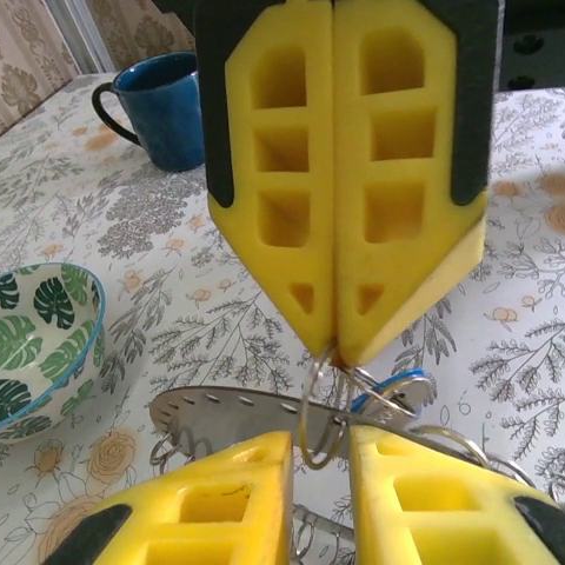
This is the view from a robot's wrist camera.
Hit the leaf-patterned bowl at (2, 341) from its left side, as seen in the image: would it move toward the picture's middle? yes
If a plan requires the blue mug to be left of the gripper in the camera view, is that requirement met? yes
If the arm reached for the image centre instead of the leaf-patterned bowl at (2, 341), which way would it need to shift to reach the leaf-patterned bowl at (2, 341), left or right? left
